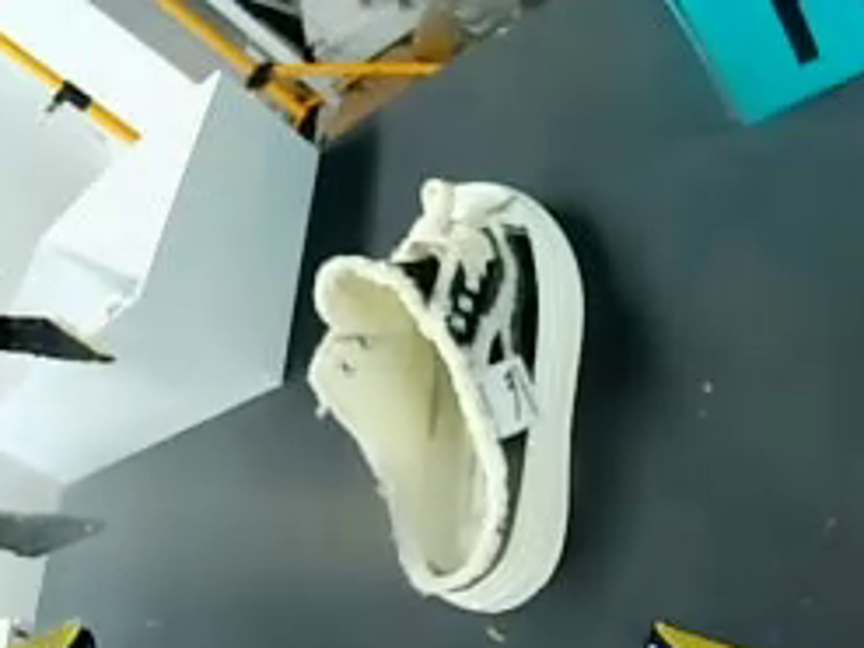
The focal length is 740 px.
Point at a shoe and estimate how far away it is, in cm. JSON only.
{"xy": [477, 408], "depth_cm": 32.9}
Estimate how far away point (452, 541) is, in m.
0.349
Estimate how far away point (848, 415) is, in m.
0.278
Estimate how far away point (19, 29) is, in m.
1.838
